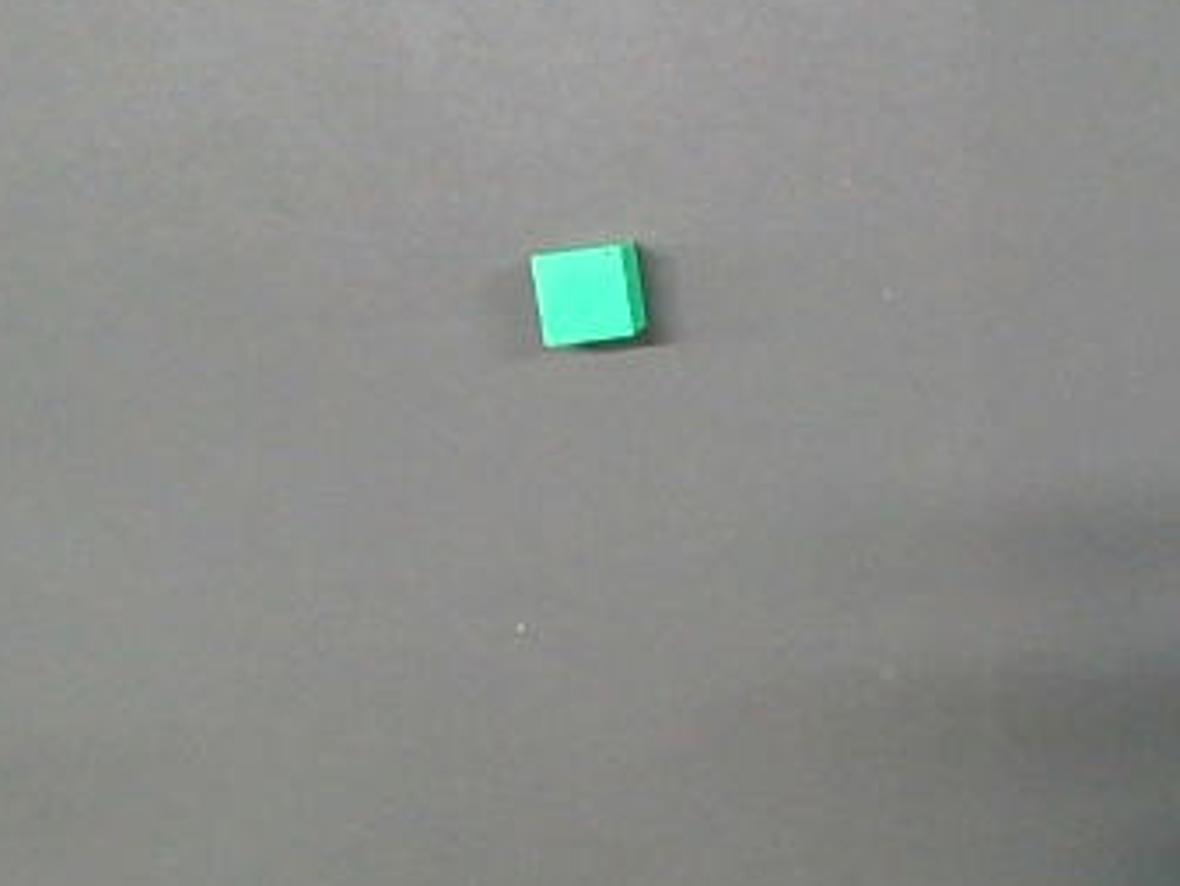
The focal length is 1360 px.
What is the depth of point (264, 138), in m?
0.549
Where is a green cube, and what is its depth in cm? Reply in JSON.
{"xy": [582, 288], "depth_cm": 52.4}
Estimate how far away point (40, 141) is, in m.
0.555
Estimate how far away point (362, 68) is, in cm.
54.1
